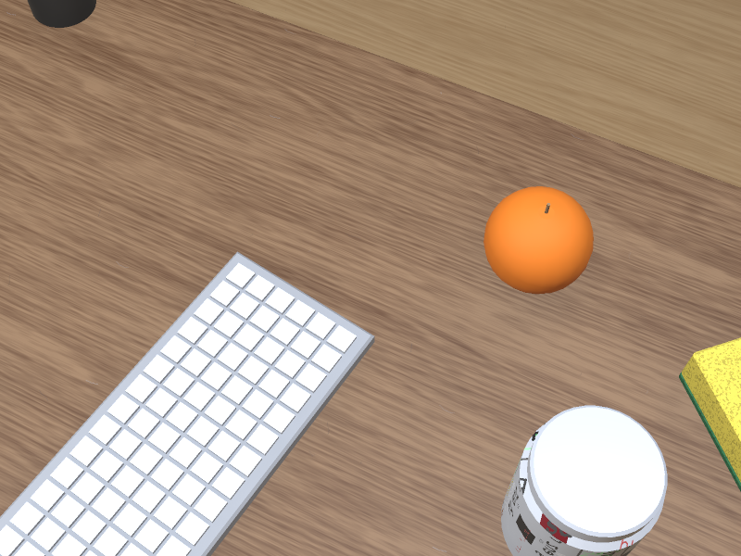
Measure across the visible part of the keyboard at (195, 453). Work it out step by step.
True size ~ 13.2 cm
Endpoints: (118, 384), (251, 503)
Apparent size = sqrt((251 - 118)**2 + (503 - 384)**2) = 178 px
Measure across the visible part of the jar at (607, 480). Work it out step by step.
True size ~ 9.1 cm
Endpoints: (511, 480), (666, 480)
Apparent size = 666 - 511 = 155 px
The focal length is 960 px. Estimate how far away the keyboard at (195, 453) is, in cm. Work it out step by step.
Depth = focal length * true size / apparent size = 960 * 13.2 / 178 = 71.2 cm
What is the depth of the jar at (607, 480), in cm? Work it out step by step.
Depth = focal length * true size / apparent size = 960 * 9.1 / 155 = 56.4 cm
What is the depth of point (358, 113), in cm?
83.9
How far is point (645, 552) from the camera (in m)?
0.649
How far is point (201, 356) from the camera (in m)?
0.702
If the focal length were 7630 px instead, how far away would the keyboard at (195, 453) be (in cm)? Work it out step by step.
Depth = focal length * true size / apparent size = 7630 * 13.2 / 178 = 565.8 cm
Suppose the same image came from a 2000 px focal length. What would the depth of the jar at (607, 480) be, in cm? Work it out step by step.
Depth = focal length * true size / apparent size = 2000 * 9.1 / 155 = 117.4 cm
